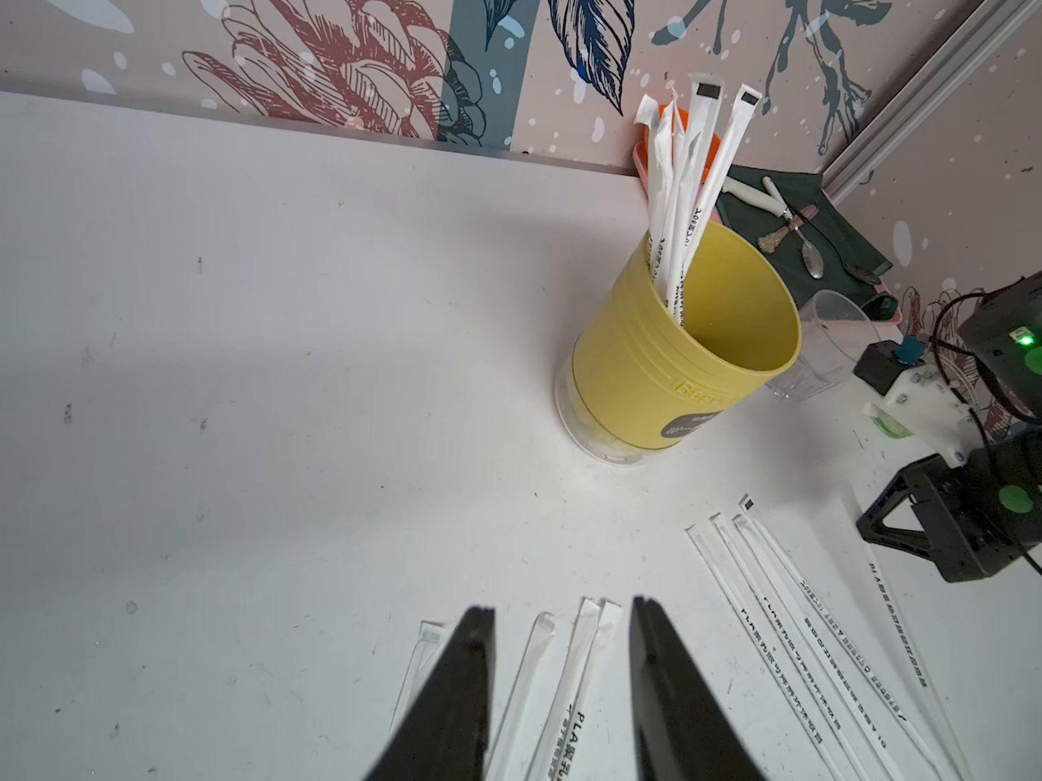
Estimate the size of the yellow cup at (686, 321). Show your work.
True size ≈ 18.2 cm
Endpoints: (558, 408), (770, 266)
Apparent size = sqrt((770 - 558)^2 + (408 - 266)^2) = 255 px
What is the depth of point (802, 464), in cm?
46.1
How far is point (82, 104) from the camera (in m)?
0.358
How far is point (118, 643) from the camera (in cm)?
22.4
